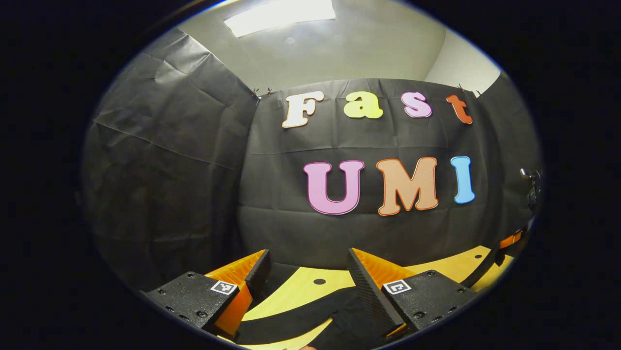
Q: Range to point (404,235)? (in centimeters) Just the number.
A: 59.3
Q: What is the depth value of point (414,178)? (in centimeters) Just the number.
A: 61.5
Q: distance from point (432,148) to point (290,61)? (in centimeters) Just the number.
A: 188.8
